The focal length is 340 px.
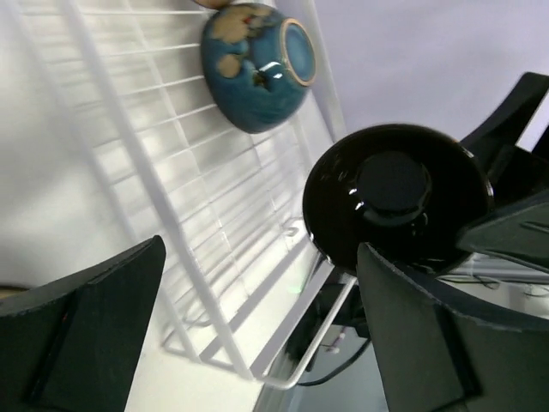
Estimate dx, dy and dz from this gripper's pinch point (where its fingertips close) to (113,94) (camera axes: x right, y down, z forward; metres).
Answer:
(-0.072, -0.073, 0.014)

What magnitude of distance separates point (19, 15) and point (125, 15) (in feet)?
0.28

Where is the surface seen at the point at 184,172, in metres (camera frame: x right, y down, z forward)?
(-0.087, -0.035, 0.331)

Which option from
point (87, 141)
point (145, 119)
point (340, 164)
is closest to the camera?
point (340, 164)

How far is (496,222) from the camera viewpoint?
0.608 feet

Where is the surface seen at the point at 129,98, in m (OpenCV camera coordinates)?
(-0.123, -0.094, 0.287)

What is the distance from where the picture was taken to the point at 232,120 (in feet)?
1.05

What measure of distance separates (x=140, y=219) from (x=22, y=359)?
232mm

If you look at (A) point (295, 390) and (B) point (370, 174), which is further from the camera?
(A) point (295, 390)

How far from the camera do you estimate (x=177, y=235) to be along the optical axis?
196 mm

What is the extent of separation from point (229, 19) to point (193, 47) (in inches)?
3.08

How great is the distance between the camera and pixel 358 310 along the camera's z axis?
1.548ft

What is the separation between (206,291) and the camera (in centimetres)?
21.1

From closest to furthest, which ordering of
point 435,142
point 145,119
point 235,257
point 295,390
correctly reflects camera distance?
1. point 435,142
2. point 145,119
3. point 235,257
4. point 295,390

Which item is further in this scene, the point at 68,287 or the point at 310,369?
the point at 310,369

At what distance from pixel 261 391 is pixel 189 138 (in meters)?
0.31

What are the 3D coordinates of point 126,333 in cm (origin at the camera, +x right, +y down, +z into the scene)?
(-4.9, 4.2, 11.2)

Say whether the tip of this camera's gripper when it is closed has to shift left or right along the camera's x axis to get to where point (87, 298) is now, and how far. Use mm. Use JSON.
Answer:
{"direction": "left", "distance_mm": 43}

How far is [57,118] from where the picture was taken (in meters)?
0.24

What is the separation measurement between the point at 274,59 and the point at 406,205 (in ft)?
0.53

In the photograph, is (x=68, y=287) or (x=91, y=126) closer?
(x=68, y=287)

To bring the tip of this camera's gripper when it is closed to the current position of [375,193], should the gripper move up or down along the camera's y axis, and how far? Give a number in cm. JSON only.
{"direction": "up", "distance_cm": 2.8}

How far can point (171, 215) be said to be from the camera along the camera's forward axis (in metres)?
0.19

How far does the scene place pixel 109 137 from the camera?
0.884ft

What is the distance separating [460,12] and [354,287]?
0.40 metres

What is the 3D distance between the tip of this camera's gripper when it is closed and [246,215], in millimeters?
257

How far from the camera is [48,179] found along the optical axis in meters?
0.23
